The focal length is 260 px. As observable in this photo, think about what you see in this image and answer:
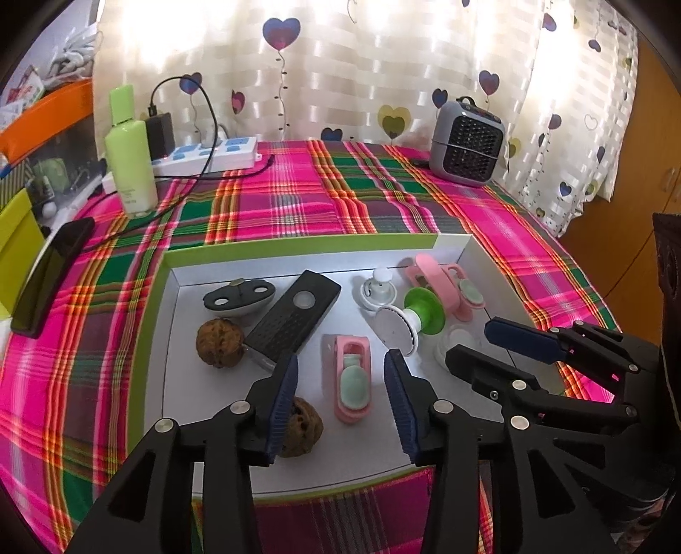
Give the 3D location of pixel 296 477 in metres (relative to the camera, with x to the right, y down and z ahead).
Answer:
(-0.022, 0.094, 0.105)

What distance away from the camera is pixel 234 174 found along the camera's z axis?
0.977 ft

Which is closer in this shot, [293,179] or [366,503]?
[366,503]

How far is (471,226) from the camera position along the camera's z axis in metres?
0.278

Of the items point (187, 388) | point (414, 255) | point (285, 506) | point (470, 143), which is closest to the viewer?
point (285, 506)

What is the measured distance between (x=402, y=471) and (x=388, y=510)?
0.042m

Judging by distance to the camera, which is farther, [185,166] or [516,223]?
[516,223]

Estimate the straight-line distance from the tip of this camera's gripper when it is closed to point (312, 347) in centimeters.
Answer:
3.0

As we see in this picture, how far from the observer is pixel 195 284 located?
0.564 ft

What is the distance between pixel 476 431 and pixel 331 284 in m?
0.119

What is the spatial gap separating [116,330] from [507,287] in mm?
292

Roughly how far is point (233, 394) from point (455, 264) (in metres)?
0.180

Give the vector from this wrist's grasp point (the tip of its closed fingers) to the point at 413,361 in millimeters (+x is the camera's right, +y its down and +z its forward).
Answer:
(46, 11, 27)

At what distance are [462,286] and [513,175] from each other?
0.622 meters

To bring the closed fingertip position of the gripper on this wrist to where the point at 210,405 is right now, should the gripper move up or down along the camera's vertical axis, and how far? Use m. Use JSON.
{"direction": "down", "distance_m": 0.029}

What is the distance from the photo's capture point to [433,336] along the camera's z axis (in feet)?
0.560

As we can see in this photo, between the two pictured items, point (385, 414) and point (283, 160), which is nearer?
point (385, 414)

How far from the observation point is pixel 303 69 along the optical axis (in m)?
0.328

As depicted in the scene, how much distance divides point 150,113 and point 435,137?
42.9 centimetres

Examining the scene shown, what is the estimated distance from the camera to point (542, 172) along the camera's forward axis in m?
0.606

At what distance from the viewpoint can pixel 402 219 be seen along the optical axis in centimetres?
26.3

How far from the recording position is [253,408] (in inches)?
2.96

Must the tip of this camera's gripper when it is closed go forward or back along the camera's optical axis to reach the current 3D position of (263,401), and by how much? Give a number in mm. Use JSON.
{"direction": "back", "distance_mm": 50}

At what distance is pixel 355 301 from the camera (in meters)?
0.182

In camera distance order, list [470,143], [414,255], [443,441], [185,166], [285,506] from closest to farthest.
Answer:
1. [443,441]
2. [285,506]
3. [414,255]
4. [185,166]
5. [470,143]

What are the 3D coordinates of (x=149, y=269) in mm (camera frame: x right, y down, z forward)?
(-162, -17, 179)

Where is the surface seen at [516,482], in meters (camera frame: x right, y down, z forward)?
(0.044, 0.048, 0.041)
